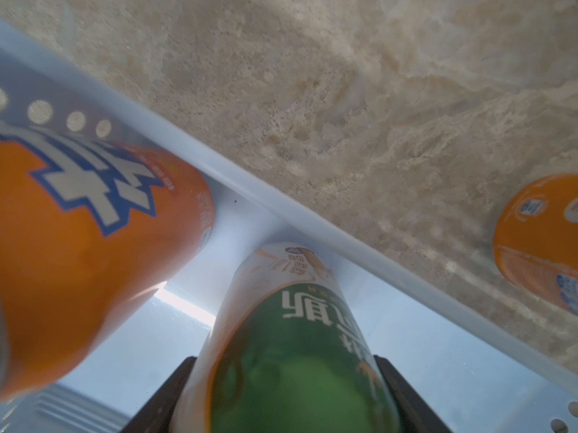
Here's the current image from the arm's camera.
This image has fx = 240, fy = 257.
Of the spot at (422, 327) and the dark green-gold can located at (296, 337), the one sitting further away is the spot at (422, 327).
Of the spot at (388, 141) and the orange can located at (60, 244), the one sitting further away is the spot at (388, 141).
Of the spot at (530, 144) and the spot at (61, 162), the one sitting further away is the spot at (530, 144).
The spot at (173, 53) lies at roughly 14.2 centimeters from the camera.
